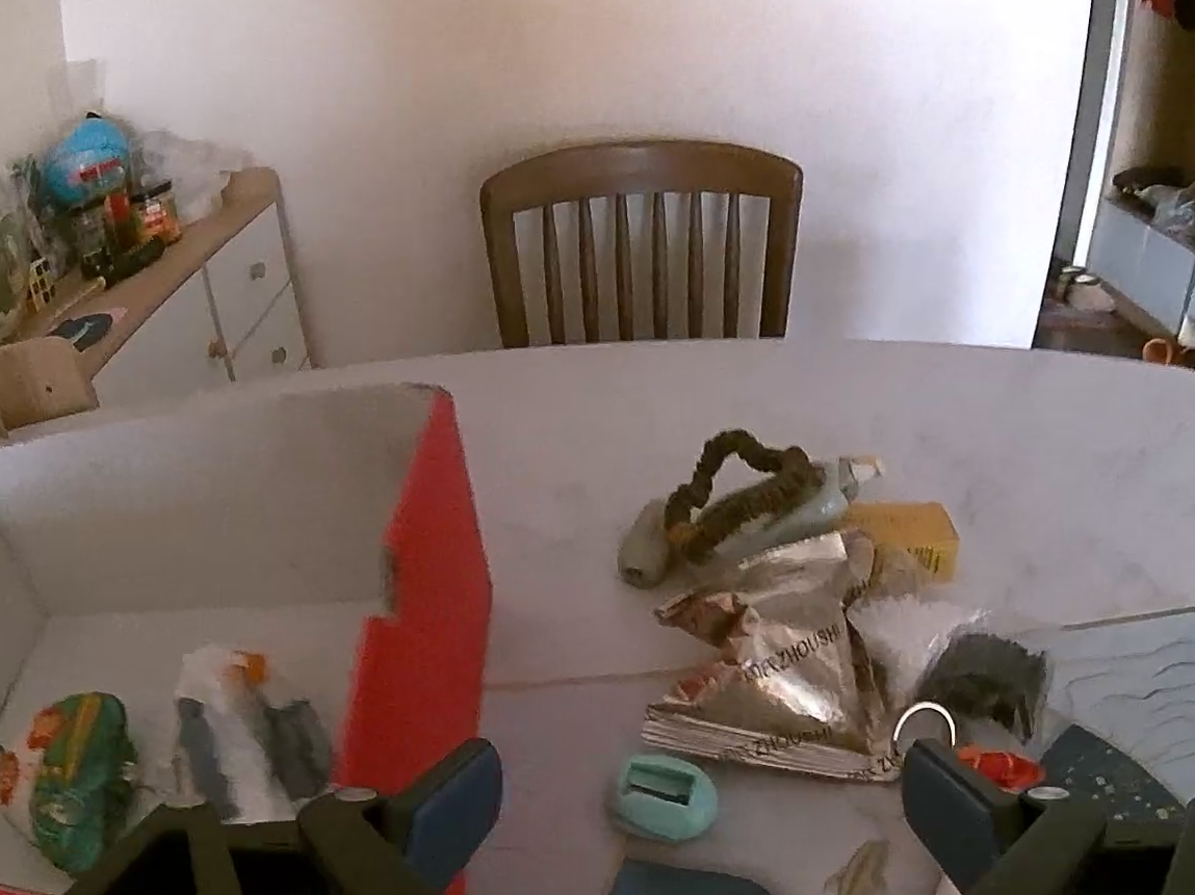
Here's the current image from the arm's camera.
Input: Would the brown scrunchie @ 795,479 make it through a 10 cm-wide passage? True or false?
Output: true
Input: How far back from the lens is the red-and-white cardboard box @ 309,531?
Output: About 31.4 cm.
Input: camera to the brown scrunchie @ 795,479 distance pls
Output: About 33.0 cm.
